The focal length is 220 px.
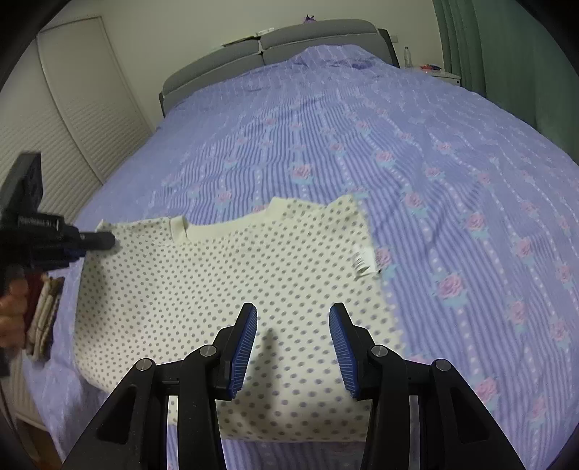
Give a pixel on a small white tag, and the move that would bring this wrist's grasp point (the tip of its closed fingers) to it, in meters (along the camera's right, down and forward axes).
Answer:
[366,262], offset (0.051, -0.027, 0.022)

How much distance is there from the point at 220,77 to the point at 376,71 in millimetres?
1120

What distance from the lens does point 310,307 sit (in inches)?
5.67

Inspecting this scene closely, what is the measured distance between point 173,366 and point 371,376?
7.4 centimetres

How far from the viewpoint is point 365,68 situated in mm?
717

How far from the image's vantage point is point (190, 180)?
1.040 feet

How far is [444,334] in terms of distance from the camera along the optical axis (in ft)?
0.379

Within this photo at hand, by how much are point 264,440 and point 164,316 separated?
0.430 ft

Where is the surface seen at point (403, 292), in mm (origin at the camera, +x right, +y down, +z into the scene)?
(79, 31, 142)

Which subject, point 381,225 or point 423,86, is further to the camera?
point 423,86

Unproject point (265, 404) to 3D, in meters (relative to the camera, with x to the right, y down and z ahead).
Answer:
(-0.015, 0.087, 0.102)

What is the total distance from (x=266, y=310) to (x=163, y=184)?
33.7 centimetres

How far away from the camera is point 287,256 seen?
6.91 inches

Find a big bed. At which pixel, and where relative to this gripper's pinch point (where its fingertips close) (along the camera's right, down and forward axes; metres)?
(452, 174), offset (0.175, -0.119, 0.058)

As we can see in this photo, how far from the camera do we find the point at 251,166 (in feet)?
0.933

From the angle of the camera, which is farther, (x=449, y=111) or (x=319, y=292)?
(x=449, y=111)

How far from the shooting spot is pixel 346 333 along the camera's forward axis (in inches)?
3.47

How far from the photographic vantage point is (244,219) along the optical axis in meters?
0.217

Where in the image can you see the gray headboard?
[275,47]

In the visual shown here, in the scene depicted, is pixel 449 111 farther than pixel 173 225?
Yes
